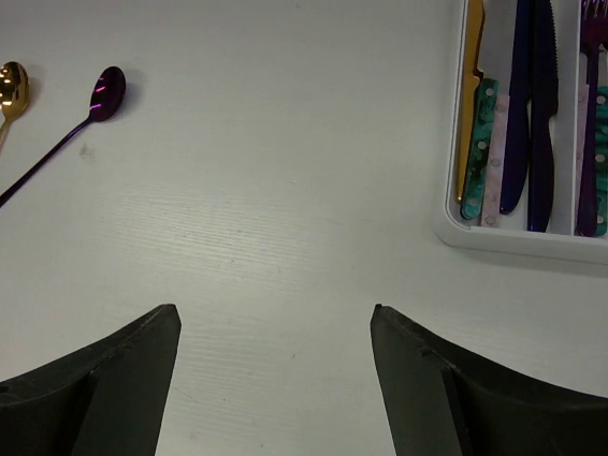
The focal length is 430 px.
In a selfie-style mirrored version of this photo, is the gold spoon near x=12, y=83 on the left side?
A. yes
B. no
B.
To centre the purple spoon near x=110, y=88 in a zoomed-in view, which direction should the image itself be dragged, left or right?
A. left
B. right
B.
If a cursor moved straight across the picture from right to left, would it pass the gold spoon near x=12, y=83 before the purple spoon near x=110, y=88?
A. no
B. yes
A.
